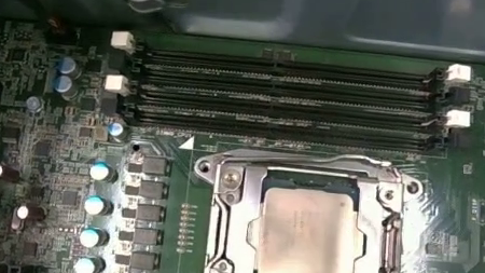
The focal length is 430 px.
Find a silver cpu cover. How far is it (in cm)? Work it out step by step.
Position in the image: (295, 250)
Edges: (209, 235), (401, 245)
Size in the image = sqrt((401 - 209)^2 + (245 - 235)^2) = 192 px
Actual size ≈ 8.3 cm
Depth = focal length * actual size / size in the image = 430 * 8.3 / 192 = 18.6 cm
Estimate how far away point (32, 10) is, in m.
0.177
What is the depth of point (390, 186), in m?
0.187
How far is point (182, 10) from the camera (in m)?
0.193
